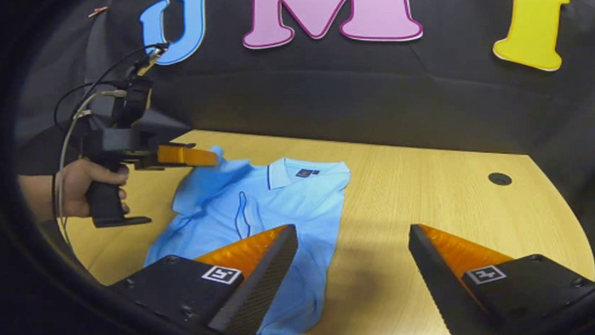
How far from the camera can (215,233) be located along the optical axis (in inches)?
12.70

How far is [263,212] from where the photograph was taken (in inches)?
14.34

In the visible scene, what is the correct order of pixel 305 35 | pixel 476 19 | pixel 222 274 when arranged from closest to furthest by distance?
1. pixel 222 274
2. pixel 476 19
3. pixel 305 35

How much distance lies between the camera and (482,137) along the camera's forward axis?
38.8 centimetres

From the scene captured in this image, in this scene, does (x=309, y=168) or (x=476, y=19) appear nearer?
(x=476, y=19)

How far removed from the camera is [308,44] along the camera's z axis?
1.243 ft

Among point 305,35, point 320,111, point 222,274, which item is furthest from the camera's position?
point 320,111

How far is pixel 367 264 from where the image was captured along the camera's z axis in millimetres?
244

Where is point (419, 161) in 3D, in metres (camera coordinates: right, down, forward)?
(0.276, -0.013, 0.439)

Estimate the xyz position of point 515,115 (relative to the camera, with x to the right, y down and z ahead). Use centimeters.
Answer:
(49.9, -13.1, 28.7)

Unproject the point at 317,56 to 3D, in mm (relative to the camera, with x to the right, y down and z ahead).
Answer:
(30, -260, 398)

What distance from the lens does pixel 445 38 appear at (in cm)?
25.3

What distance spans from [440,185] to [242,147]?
1.731ft

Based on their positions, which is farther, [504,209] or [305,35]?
[305,35]

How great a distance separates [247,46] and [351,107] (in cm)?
31.2

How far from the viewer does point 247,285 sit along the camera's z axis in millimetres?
78

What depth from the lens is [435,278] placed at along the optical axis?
0.081 m

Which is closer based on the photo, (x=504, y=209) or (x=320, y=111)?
(x=504, y=209)

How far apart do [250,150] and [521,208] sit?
67.3 cm

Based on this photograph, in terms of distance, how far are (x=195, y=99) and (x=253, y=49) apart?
0.349 meters

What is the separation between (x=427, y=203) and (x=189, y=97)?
2.618 feet

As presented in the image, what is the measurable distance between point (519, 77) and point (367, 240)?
48.9 cm

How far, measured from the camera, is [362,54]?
14.11 inches
